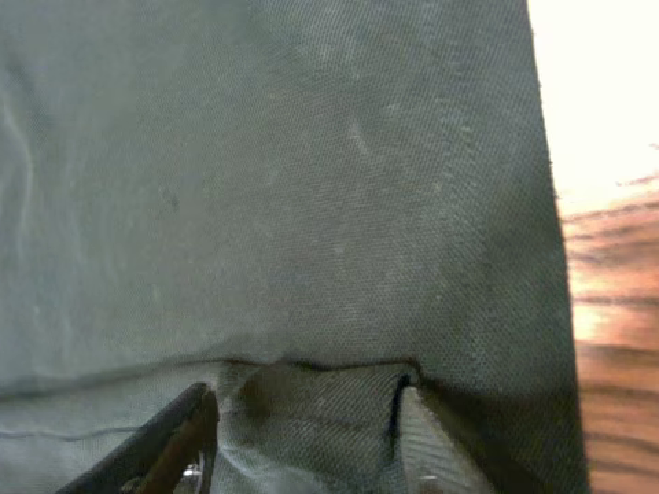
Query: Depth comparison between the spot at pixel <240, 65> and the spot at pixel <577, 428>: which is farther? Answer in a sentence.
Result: The spot at pixel <240, 65> is more distant.
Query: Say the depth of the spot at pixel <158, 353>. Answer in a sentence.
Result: It's roughly 0.139 m from the lens.
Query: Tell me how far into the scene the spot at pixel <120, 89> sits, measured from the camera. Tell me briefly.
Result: 0.142 m.
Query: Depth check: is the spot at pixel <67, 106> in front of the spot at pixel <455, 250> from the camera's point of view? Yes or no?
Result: no
